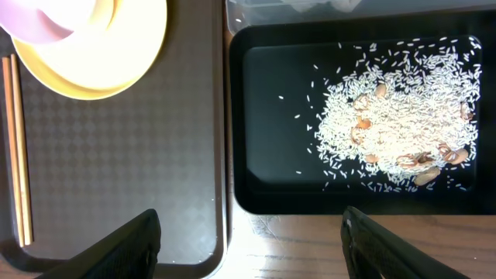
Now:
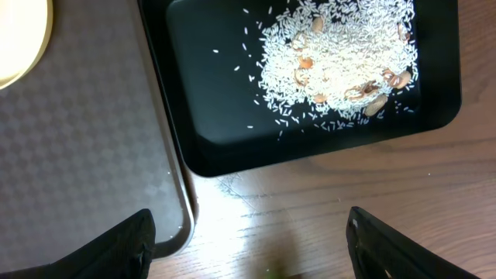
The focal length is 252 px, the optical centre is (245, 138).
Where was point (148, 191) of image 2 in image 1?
[189, 212]
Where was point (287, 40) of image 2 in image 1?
[349, 99]
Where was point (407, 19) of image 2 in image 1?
[471, 100]
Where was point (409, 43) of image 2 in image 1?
[470, 122]
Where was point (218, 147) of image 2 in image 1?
[264, 185]
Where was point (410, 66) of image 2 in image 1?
[468, 144]
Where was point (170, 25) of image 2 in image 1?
[245, 68]
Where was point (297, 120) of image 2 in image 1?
[345, 175]
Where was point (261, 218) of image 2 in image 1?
[291, 263]
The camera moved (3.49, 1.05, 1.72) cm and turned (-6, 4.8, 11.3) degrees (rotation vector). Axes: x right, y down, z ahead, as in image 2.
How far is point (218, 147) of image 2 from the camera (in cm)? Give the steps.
In image 1: (264, 185)
Lens distortion: small
With the camera's turn undone = (264, 185) rotated by (6, -4.8, -11.3) degrees = (249, 156)
Parallax in x = 249 - 218 = 31 px
Pixels from centre = 249 - 245 = 4 px
Depth = (focal length · move right - pixels from centre · move ahead) / parallax = (252 · 3.49 - 4 · 1.72) / 31 = (879.48 - 6.88) / 31 = 872.6 / 31 = 28.1 cm
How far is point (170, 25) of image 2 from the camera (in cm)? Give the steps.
In image 1: (245, 68)
Lens distortion: small
With the camera's turn undone = (245, 68) rotated by (6, -4.8, -11.3) degrees = (207, 42)
Parallax in x = 207 - 170 = 37 px
Pixels from centre = 207 - 245 = -38 px
Depth = (focal length · move right - pixels from centre · move ahead) / parallax = (252 · 3.49 - (-38) · 1.72) / 37 = (879.48 - (-65.36)) / 37 = 944.84 / 37 = 25.5 cm
